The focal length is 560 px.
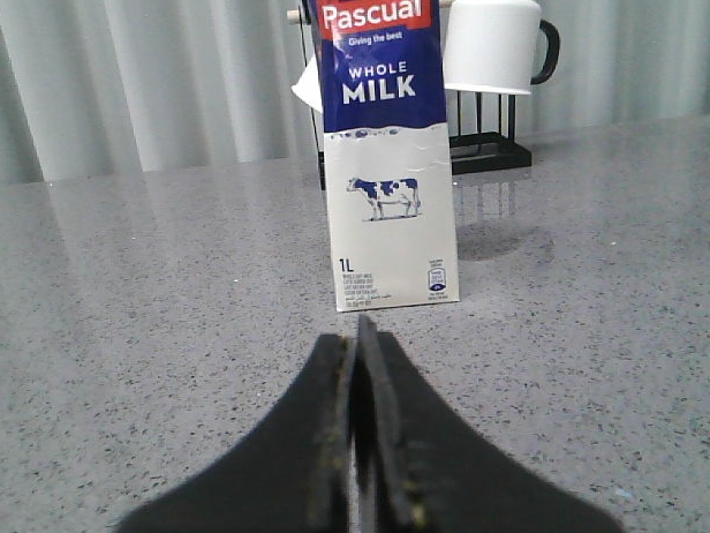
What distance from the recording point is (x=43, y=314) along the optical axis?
0.39 meters

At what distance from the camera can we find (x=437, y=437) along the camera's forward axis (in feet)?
0.25

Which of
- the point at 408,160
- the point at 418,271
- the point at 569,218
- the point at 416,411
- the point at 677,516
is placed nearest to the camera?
the point at 416,411

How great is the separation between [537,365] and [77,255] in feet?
1.29

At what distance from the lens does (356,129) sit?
0.949ft

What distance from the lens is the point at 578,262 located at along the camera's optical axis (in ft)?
1.23

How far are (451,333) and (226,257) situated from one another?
0.696 feet

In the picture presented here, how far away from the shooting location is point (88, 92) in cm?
74.5

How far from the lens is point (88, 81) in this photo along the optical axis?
740 mm

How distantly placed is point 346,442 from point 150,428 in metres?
0.21

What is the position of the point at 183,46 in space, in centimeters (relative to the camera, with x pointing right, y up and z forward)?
(-22.1, 28.4, 72.1)

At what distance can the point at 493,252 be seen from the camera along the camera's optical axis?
40.3 cm

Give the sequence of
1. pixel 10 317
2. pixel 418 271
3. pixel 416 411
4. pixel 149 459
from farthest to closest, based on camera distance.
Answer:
1. pixel 10 317
2. pixel 418 271
3. pixel 149 459
4. pixel 416 411

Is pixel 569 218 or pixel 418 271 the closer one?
pixel 418 271

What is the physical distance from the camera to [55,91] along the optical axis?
2.408 ft

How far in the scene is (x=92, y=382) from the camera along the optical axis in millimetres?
301

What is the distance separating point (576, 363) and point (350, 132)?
0.521ft

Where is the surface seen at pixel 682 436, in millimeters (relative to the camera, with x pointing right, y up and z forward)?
(126, -65, 223)

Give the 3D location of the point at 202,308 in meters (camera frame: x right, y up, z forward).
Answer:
(-0.099, -0.027, 0.368)

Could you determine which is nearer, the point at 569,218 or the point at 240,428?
the point at 240,428

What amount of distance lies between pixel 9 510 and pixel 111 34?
0.63 m

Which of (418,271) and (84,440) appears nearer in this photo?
(84,440)
